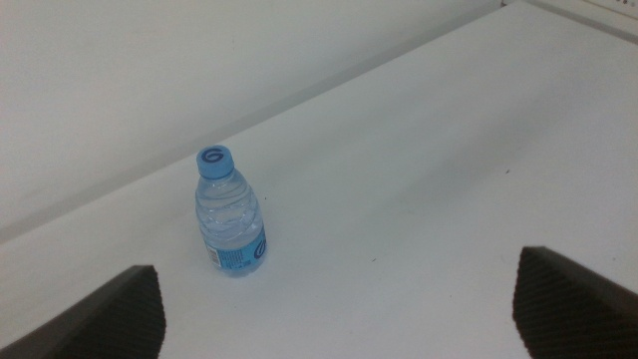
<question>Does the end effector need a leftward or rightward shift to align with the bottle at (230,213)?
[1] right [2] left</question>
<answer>2</answer>
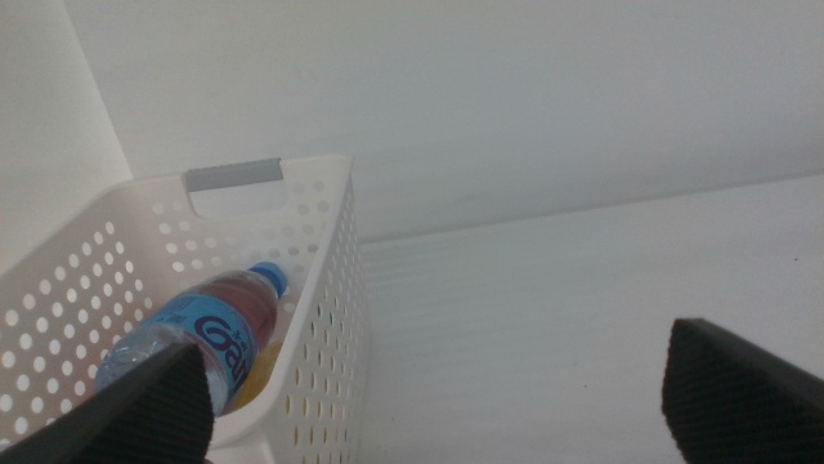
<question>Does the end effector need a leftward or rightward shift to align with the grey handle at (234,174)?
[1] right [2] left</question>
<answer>2</answer>
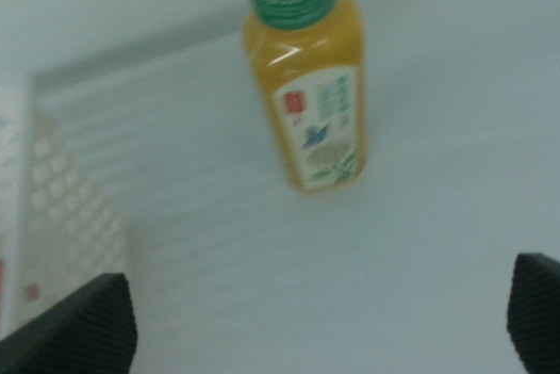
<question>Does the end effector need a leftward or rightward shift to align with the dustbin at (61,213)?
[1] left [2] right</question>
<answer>1</answer>
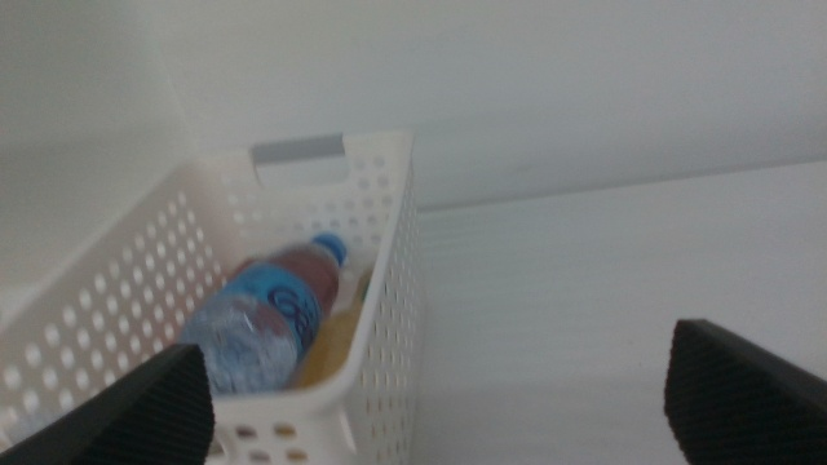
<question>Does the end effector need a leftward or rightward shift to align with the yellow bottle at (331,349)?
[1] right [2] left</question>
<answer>2</answer>
